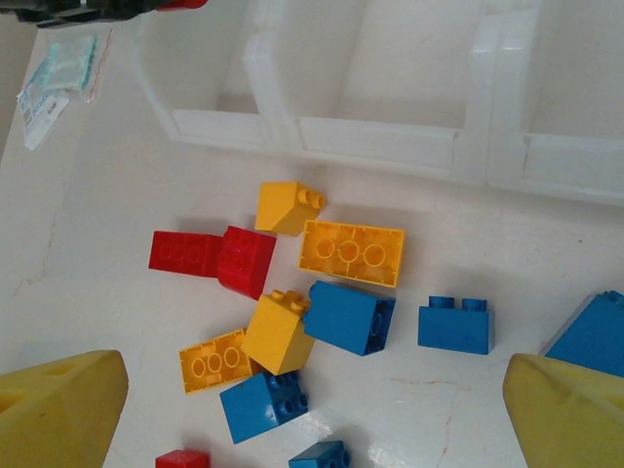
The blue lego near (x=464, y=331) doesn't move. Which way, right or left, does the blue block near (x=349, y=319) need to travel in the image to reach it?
Right
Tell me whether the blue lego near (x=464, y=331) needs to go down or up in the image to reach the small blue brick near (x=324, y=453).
Down
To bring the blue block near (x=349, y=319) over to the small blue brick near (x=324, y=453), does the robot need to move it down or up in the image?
Down
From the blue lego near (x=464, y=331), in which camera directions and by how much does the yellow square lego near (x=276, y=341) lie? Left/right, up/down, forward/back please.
Left: 0.091 meters; down: 0.019 meters; forward: 0.052 meters
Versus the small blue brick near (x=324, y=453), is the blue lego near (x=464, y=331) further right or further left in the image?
Right
